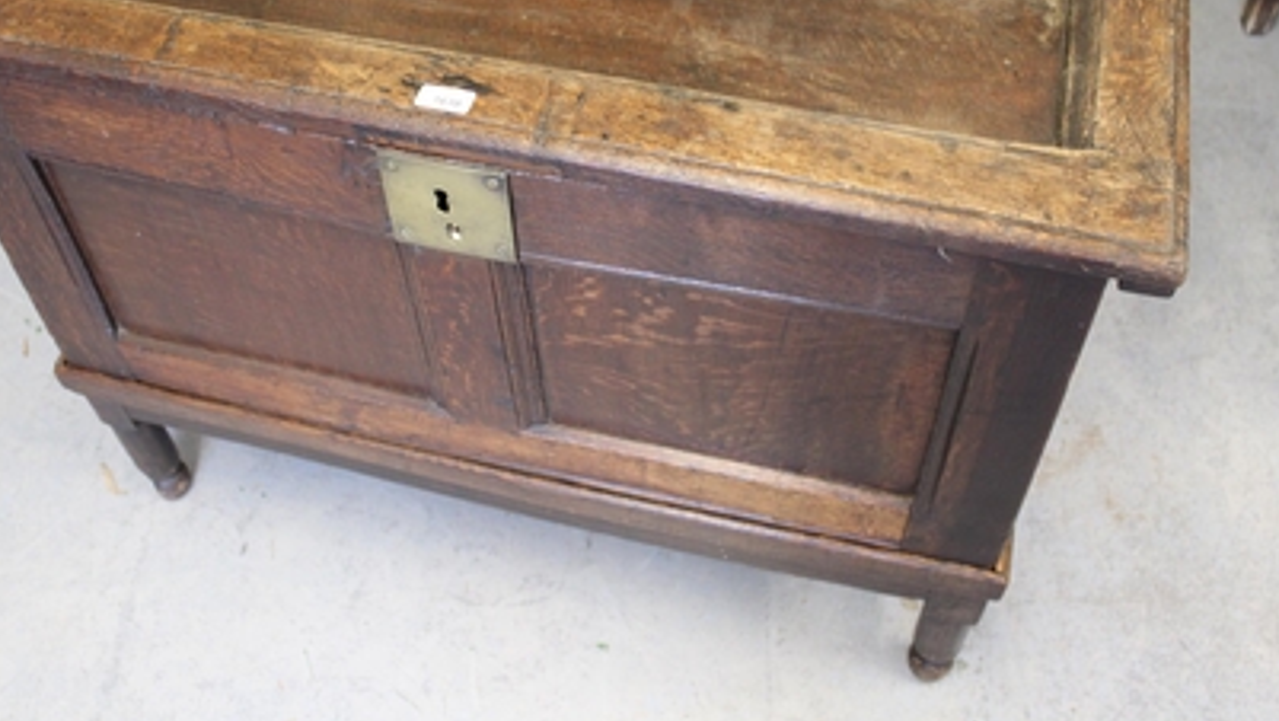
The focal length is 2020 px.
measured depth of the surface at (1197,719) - 152 cm.
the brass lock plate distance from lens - 128 cm.
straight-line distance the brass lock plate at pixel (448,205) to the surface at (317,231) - 13 cm.
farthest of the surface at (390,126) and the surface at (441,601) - The surface at (441,601).
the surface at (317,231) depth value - 136 cm.
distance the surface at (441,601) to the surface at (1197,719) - 59 cm.
